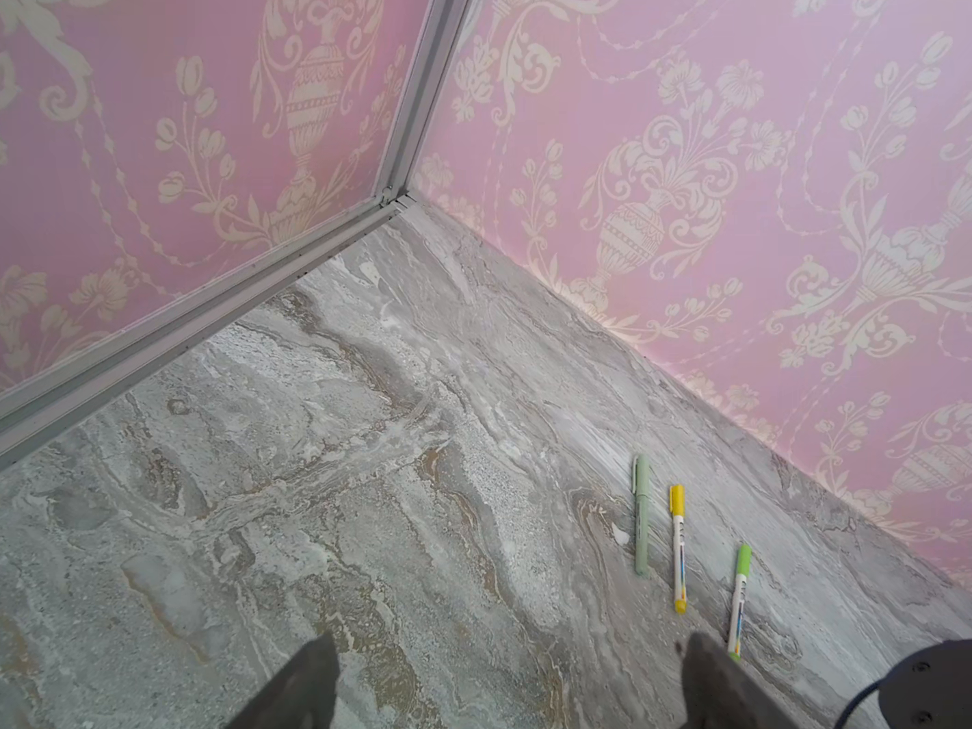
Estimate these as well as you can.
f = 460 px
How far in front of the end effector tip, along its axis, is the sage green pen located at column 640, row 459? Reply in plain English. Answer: The sage green pen located at column 640, row 459 lies ahead of the gripper tips, along the gripper axis, by 36.4 cm.
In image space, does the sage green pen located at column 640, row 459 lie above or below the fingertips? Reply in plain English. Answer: The sage green pen located at column 640, row 459 appears above the fingertips in the shot.
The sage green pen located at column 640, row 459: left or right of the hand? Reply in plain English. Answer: From the hand's current position, the sage green pen located at column 640, row 459 is to the right.
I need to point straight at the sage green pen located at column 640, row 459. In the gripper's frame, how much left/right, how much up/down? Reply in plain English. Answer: To line the gripper up with the sage green pen located at column 640, row 459 in its own frame, it should move 14.9 cm to the right and 20.0 cm down.
